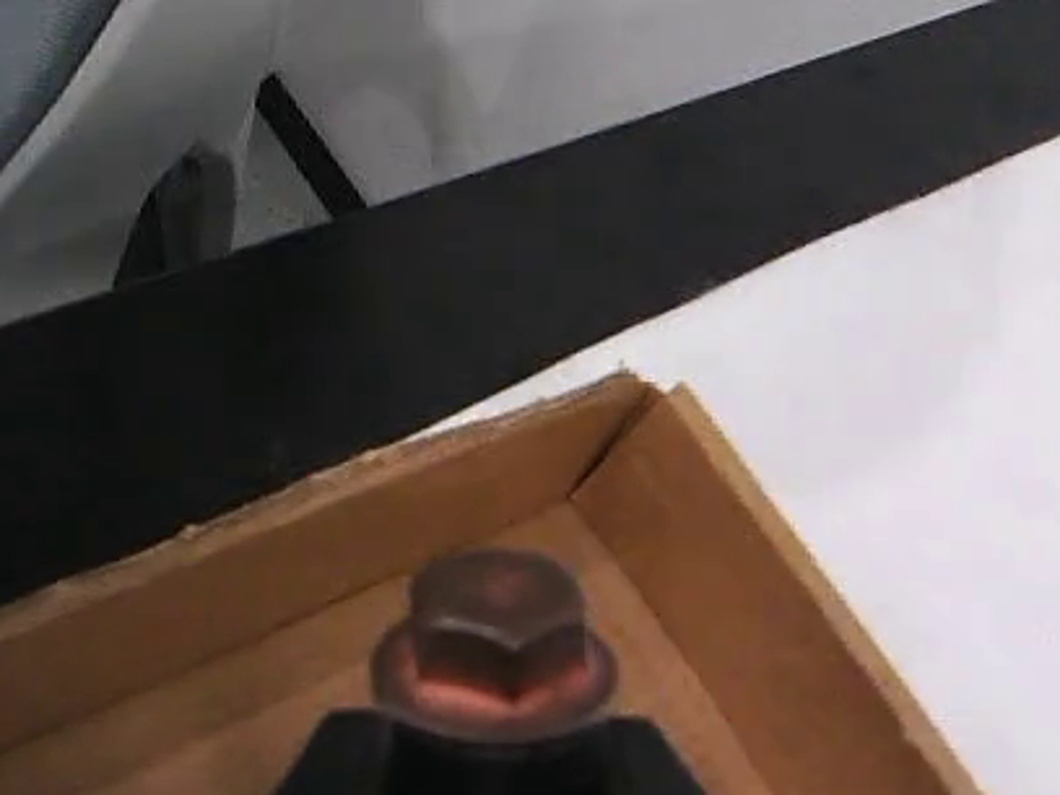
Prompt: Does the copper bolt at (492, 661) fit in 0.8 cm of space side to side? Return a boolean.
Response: false

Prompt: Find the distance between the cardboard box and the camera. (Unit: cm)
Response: about 19.9 cm

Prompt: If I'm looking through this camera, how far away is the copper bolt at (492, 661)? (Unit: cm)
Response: about 10.2 cm

